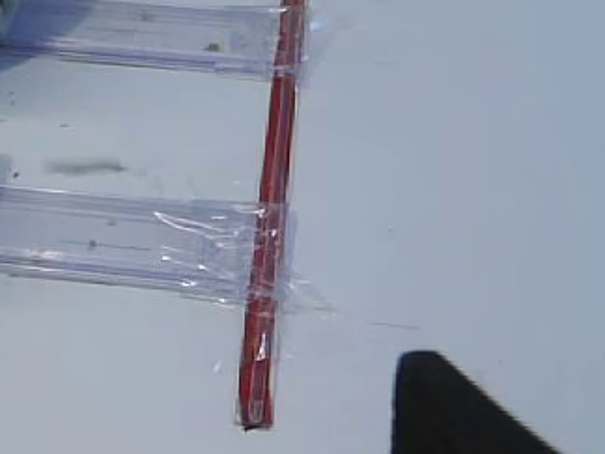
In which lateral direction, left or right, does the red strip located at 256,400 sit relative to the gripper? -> Right
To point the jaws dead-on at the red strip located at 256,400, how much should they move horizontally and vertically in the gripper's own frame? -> 1.0 inches right, 4.3 inches down
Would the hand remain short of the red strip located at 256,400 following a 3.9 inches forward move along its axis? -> Yep
